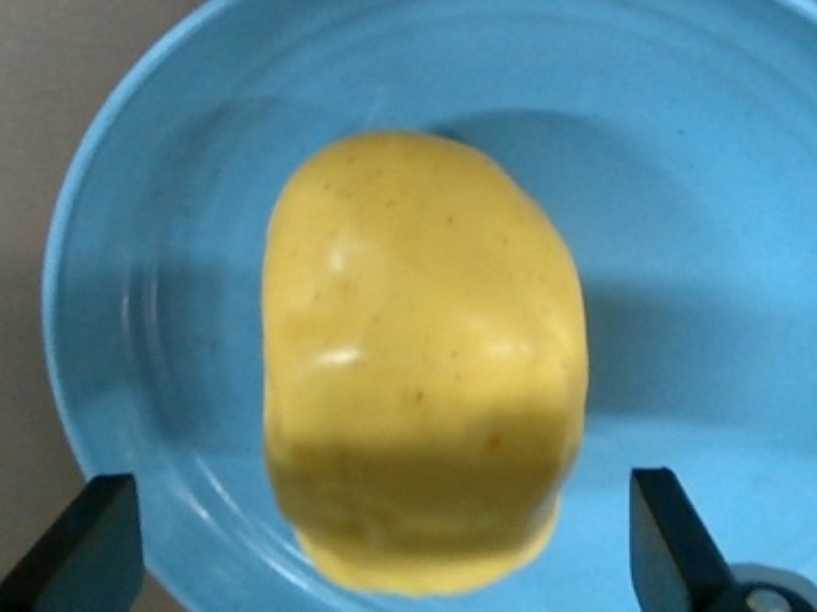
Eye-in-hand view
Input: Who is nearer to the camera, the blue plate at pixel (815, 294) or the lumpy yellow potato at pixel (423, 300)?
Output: The lumpy yellow potato
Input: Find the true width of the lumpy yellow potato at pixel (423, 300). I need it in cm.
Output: ~5.8 centimeters
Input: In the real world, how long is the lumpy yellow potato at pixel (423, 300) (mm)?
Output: ~89 millimeters
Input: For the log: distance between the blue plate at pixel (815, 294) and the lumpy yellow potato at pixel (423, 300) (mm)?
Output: ~81 millimeters
